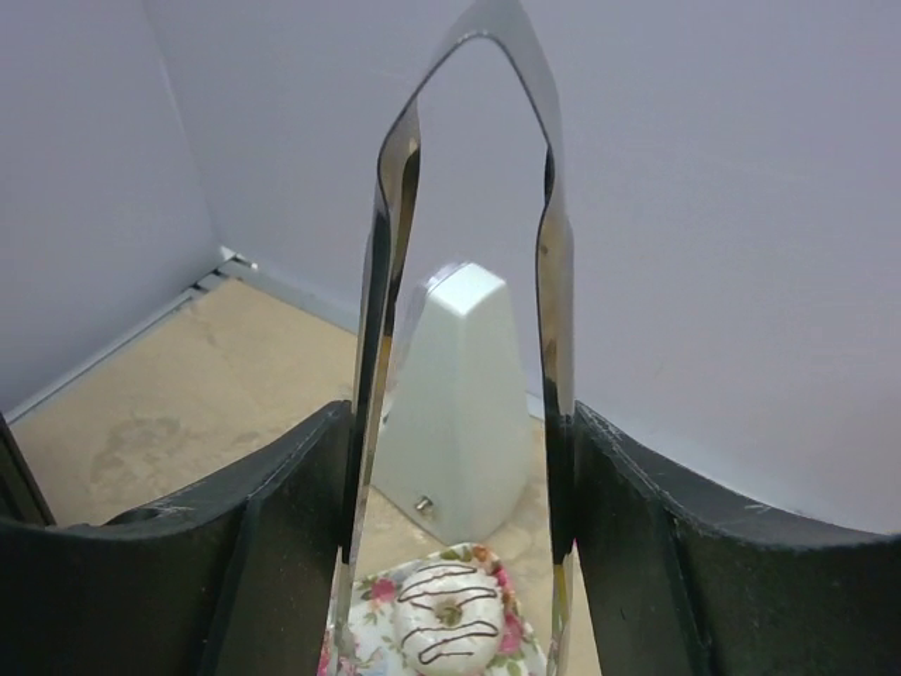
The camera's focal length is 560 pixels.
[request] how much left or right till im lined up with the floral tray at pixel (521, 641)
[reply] Should be 3.9 cm to the right.
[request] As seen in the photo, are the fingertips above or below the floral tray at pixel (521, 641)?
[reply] In the photo, the fingertips are above the floral tray at pixel (521, 641).
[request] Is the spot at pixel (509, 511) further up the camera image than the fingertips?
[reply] No.
